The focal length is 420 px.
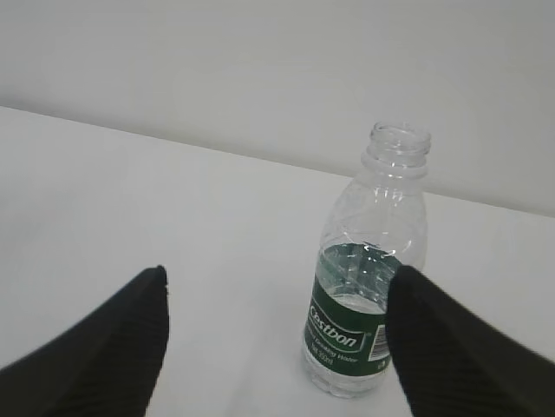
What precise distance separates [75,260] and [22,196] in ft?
0.411

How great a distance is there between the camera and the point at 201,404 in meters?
0.255

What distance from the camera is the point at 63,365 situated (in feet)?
0.238

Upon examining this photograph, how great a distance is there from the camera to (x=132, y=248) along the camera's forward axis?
0.376 metres

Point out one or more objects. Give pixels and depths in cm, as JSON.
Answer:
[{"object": "bottle", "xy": [369, 287], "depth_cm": 22.3}]

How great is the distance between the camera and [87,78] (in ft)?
1.844

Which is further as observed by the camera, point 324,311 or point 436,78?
point 436,78

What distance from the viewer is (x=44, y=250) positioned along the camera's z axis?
362mm

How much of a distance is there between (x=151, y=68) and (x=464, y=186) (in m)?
0.406

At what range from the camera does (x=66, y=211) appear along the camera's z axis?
0.414 m

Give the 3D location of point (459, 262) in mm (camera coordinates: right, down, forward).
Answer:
(167, 66, 398)

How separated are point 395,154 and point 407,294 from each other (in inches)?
4.30

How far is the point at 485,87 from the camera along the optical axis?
1.447 feet

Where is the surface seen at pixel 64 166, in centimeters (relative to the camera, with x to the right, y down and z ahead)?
(-24.5, -2.9, 48.8)

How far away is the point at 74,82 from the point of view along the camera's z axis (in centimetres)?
57.1

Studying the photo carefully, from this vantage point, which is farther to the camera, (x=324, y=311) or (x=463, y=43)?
(x=463, y=43)

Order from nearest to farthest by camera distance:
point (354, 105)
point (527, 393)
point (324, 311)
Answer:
point (527, 393) < point (324, 311) < point (354, 105)

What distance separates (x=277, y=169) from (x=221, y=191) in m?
0.088
